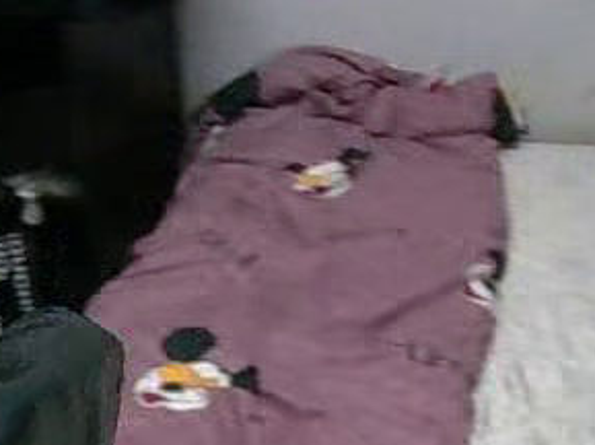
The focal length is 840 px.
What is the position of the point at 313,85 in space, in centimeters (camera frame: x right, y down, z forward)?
(2.5, -19.7, 125.2)

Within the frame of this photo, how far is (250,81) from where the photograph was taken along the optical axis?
1.296m

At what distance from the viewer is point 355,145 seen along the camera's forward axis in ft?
3.744

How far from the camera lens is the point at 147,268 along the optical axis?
894 mm

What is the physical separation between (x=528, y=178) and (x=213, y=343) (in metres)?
0.567

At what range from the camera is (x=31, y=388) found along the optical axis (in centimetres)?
7.3

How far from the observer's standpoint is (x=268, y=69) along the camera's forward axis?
4.239 feet

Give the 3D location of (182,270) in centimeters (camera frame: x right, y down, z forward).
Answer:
(-12.0, 5.2, 87.9)

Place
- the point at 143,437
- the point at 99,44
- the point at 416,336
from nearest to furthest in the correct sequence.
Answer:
the point at 143,437 → the point at 416,336 → the point at 99,44

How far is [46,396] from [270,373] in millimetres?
629

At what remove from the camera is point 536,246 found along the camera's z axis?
0.948 metres

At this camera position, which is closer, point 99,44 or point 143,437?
point 143,437

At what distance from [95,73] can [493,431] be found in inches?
27.23

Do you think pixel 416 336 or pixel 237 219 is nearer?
pixel 416 336

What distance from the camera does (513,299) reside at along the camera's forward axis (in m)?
0.839

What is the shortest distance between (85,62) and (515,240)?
0.562 meters

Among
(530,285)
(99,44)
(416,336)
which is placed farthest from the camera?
(99,44)

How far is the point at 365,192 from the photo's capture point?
1016 mm

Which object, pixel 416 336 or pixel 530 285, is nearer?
pixel 416 336

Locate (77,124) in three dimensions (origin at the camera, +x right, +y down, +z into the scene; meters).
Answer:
(-0.276, -0.120, 1.084)

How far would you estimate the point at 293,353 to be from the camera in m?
0.714

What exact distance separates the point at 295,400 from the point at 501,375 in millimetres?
191
